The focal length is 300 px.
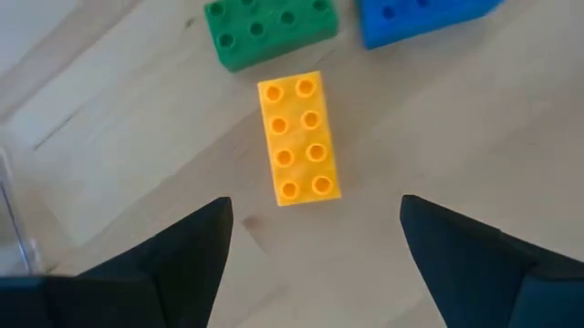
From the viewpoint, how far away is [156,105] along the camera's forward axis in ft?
0.59

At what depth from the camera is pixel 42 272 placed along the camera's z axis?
7.50 inches

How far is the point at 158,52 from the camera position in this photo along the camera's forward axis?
0.18 m

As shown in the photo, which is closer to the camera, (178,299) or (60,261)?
(178,299)

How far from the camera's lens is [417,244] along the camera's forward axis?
9.5cm

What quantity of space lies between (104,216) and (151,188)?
0.04 m

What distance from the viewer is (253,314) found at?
17.6 centimetres

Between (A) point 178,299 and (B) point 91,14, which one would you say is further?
(B) point 91,14

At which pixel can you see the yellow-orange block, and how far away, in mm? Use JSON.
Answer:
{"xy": [298, 138], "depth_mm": 146}

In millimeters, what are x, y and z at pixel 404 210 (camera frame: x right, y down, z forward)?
(41, 18, 107)

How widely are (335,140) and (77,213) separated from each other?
0.556 feet

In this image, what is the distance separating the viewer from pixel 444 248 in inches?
3.19

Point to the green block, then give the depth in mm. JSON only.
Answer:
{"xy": [272, 33], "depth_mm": 151}

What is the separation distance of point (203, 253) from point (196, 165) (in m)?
0.11

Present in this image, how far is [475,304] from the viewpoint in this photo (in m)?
0.07

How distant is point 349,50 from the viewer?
16.7cm

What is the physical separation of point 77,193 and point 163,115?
0.253ft

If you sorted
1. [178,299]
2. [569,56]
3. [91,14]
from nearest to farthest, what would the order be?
[178,299], [569,56], [91,14]

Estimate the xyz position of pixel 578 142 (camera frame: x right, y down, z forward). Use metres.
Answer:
(0.151, -0.010, 0.154)
